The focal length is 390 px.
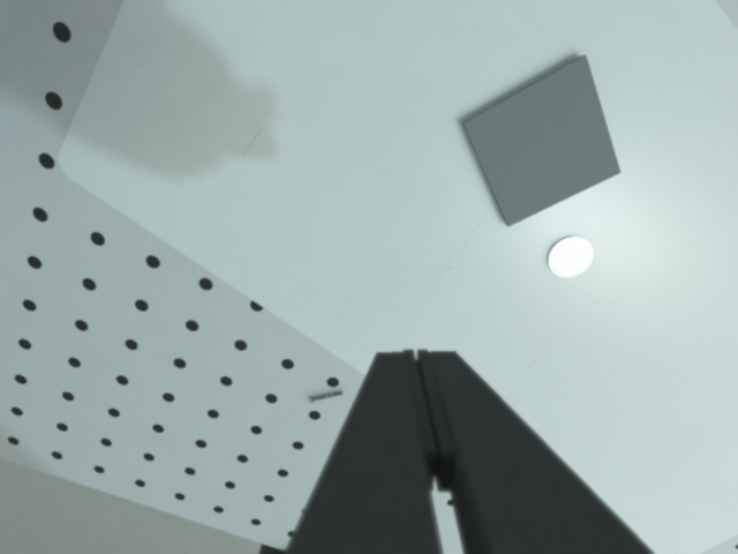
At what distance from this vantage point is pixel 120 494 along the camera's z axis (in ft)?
1.099

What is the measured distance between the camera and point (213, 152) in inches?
8.46

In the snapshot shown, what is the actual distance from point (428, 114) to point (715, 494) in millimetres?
369

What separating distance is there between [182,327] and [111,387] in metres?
0.083

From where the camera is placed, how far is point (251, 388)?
0.282 meters

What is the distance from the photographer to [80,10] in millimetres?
190

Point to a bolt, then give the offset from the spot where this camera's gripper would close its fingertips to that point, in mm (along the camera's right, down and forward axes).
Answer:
(324, 396), offset (-42, 65, 188)

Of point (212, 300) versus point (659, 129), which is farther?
point (212, 300)

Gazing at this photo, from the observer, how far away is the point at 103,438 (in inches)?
12.13

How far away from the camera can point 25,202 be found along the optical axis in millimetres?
231

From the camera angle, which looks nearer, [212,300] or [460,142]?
[460,142]

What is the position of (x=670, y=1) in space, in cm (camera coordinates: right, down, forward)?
(13.9, -12.7, 17.9)

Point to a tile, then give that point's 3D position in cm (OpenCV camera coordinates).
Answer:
(543,142), at (9.0, -6.9, 20.1)

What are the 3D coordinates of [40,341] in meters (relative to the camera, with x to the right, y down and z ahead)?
(-0.230, 0.045, 0.272)

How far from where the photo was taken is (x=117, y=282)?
25.1 centimetres

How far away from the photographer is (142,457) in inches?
12.42

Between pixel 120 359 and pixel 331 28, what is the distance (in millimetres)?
255

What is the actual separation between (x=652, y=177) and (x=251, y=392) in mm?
286

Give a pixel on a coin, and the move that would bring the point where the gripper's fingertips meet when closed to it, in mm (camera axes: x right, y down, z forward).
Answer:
(570, 256), offset (108, -32, 139)

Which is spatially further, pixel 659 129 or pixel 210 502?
pixel 210 502
